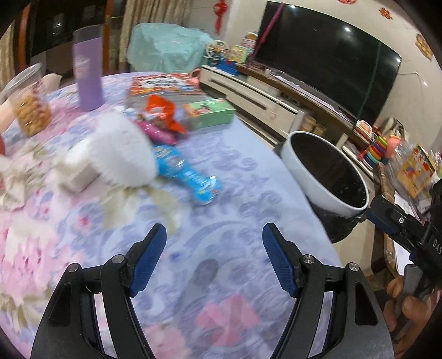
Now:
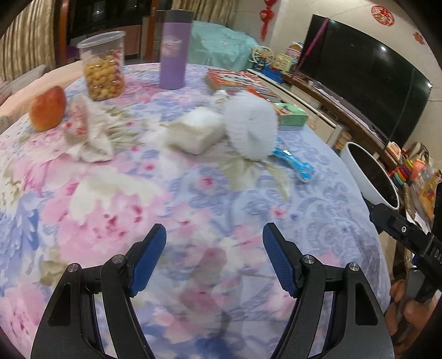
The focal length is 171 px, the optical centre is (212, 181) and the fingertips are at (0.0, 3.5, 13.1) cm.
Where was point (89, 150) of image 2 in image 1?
[9, 199]
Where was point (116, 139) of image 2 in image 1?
[31, 182]
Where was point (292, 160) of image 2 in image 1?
[187, 178]
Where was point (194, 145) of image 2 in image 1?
[70, 184]
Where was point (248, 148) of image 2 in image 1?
[119, 178]
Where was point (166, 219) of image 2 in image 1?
[55, 260]
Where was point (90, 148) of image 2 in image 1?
[10, 197]
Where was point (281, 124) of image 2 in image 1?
[198, 128]
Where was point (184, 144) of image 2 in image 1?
[66, 183]
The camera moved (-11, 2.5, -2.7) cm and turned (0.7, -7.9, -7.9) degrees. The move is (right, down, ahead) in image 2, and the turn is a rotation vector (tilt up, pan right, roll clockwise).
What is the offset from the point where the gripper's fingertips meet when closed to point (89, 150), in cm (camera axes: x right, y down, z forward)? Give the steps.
In image 1: (9, 199)
Lens distortion: too large to triangulate
Estimated depth ≈ 15.7 cm
Right of the camera ≈ -14.2 cm
Down from the camera ≈ -3.6 cm
Offset = (right, down, depth) - fingertips = (-14.2, -3.6, 15.7) - (0.0, 3.5, 13.1) = (-14.2, -7.1, 2.6) cm
Would the fingertips close on that exact spot? no
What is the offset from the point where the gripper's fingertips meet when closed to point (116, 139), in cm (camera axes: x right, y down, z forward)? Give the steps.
In image 1: (31, 182)
Lens distortion: too large to triangulate
Estimated depth ≈ 19.6 cm
Right of the camera ≈ -12.7 cm
Down from the camera ≈ -5.7 cm
Offset = (right, down, depth) - fingertips = (-12.7, -5.7, 19.6) - (0.0, 3.5, 13.1) = (-12.7, -9.2, 6.5) cm
Would the fingertips close on that exact spot? no
